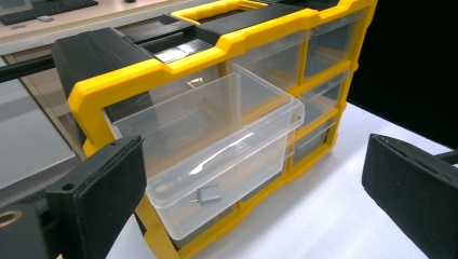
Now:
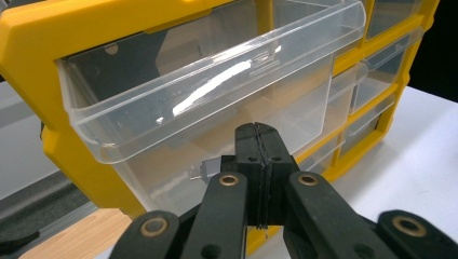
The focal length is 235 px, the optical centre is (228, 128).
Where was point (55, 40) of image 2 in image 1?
[103, 98]
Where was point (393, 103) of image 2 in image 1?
[335, 122]
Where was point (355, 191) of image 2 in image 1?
[304, 192]
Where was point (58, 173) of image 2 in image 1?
[41, 173]
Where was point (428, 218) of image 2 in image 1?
[354, 212]
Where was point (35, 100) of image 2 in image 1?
[88, 129]
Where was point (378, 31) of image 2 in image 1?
[314, 73]
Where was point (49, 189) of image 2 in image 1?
[30, 189]
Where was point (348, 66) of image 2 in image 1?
hidden
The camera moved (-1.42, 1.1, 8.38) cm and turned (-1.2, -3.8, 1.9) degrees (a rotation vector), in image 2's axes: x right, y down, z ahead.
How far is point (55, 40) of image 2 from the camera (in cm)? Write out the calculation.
In image 1: (103, 98)
Lens distortion: small
Without the rotation = (103, 98) rotated by (1.2, 3.8, -1.9) degrees = (121, 98)
Parallax in x = 121 − 55 = 66 px
Pixels from centre = 121 − 228 = -107 px
Depth = (focal length × move right − pixels from centre × move ahead) ÷ parallax = (235 × (-1.42) − (-107) × 8.38) ÷ 66 = (-333.7 − (-896.66)) ÷ 66 = 562.96 ÷ 66 = 8.5 cm
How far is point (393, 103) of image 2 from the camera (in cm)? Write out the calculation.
In image 1: (335, 122)
Lens distortion: small
Without the rotation = (335, 122) rotated by (1.2, 3.8, -1.9) degrees = (354, 113)
Parallax in x = 354 − 393 = -39 px
Pixels from centre = 354 − 228 = 126 px
Depth = (focal length × move right − pixels from centre × move ahead) ÷ parallax = (235 × (-1.42) − 126 × 8.38) ÷ (-39) = (-333.7 − 1055.88) ÷ (-39) = -1389.58 ÷ (-39) = 35.6 cm
